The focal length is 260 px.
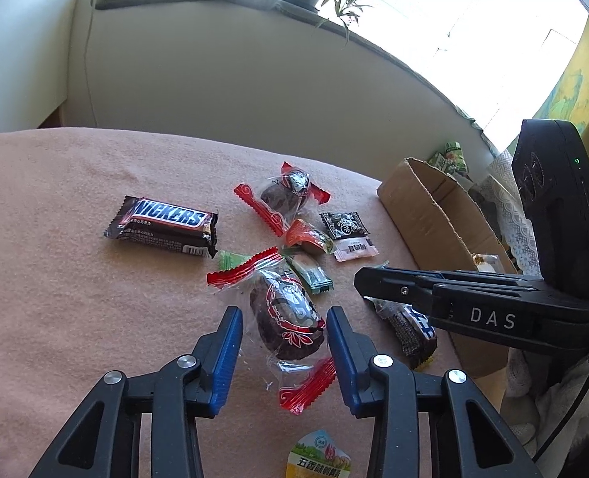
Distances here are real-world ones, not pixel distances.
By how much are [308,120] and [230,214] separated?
0.55 meters

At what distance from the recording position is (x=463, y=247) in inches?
7.82

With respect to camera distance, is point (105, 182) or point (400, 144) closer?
point (105, 182)

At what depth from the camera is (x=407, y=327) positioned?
17.2 centimetres

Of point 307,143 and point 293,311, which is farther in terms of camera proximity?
point 307,143

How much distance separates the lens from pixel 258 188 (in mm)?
206

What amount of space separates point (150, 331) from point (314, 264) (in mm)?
125

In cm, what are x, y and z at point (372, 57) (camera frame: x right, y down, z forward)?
(20.8, -47.2, 51.9)

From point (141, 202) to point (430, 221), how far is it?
10.06 inches

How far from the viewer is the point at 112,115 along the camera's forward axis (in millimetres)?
473

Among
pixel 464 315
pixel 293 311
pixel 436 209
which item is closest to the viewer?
pixel 464 315

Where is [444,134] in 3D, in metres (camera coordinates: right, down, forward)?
(0.545, -0.382, 0.755)

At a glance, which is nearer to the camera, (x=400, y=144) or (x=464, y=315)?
(x=464, y=315)

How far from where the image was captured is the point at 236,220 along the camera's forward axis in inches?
7.74

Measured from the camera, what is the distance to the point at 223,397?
72 millimetres

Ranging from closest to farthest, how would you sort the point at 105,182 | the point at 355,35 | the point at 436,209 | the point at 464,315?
the point at 464,315 < the point at 105,182 < the point at 436,209 < the point at 355,35

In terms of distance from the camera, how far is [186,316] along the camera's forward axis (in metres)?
0.14

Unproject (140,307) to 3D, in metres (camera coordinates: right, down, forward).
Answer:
(-0.090, 0.039, 0.125)

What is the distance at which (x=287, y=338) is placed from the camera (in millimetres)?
102

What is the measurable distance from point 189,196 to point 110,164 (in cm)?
8.3

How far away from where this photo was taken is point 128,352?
4.20 inches

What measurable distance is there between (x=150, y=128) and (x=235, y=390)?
2.159 feet

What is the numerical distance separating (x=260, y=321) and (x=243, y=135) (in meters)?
0.64
